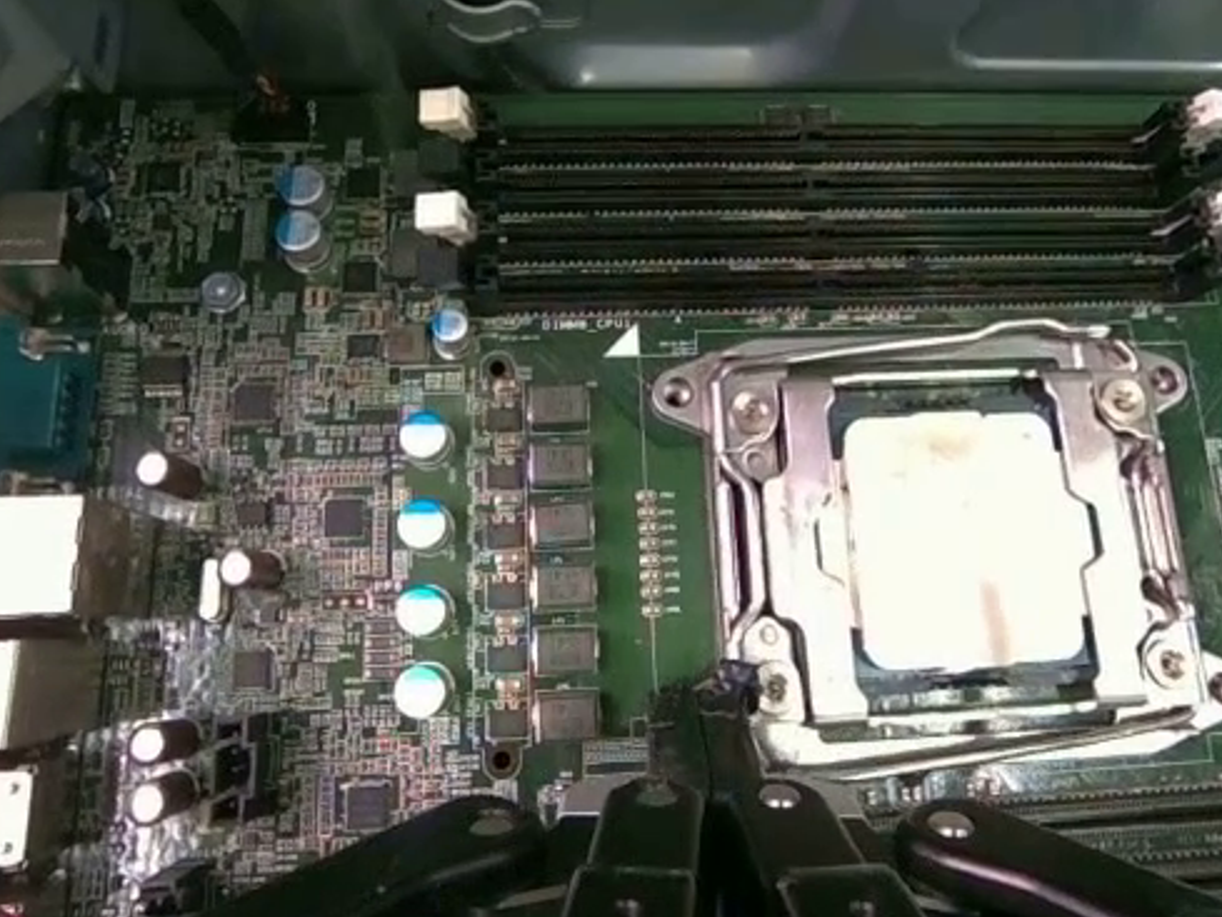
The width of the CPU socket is 3.3 in.
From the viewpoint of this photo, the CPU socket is 6.7 in away.
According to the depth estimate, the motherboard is 7.1 in from the camera.
